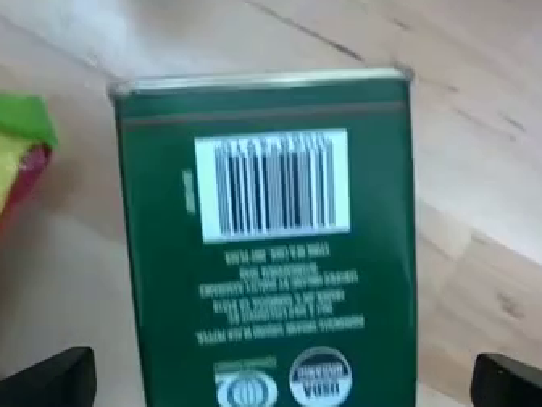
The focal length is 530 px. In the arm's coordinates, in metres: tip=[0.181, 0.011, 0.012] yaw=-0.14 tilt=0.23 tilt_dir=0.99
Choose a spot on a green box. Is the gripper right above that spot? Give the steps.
Green box: at (270, 273)
Spot straight below the gripper: (289, 371)
Error right in the picture: about -0.005 m
Error up in the picture: about 0.022 m
Picture right, in the arm's axes = (cos(yaw), sin(yaw)) = (cos(-0.14), sin(-0.14)) = (0.990, -0.140)
Picture up, in the arm's axes = (-sin(yaw), cos(yaw)) = (0.140, 0.990)
Move = error right * picture right + error up * picture up = -0.005 * (0.990, -0.140) + 0.022 * (0.140, 0.990) = (-0.002, 0.022) m
Target = tip + move = (0.181, 0.011) + (-0.002, 0.022) = (0.179, 0.033) m
Length of the move = sqrt((-0.002)^2 + 0.022^2) = 0.022 m
Lined up (within 0.02 m)? 0.022 >= 0.02, so no
